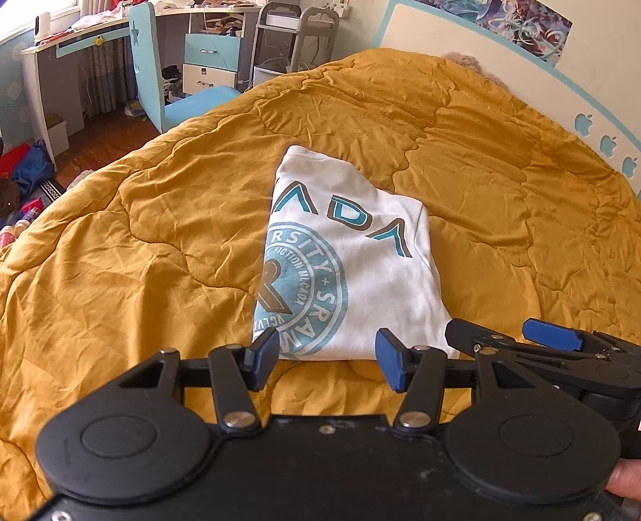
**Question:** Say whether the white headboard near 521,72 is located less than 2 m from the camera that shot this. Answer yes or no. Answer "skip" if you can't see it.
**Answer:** yes

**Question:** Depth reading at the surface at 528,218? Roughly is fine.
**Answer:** 0.61 m

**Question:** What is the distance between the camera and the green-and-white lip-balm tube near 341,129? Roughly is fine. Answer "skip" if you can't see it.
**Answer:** skip

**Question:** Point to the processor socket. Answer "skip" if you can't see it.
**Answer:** skip

